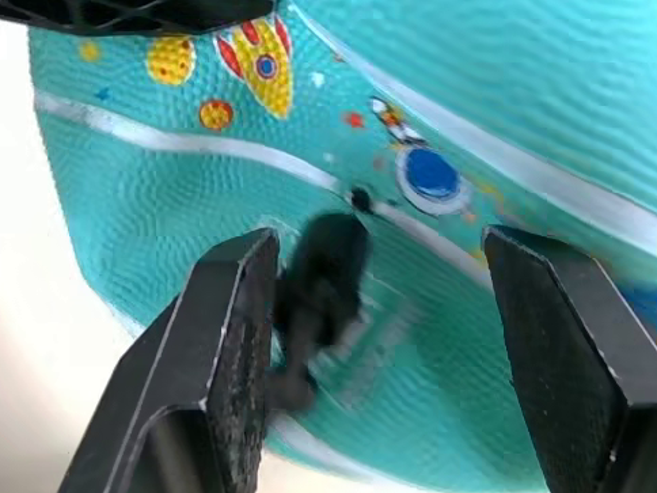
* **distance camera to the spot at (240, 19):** 0.117 meters
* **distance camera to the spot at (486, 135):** 0.083 meters
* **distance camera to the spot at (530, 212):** 0.088 meters
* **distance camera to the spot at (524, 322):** 0.078 meters
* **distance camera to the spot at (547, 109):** 0.077 meters
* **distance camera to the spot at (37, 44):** 0.123 meters
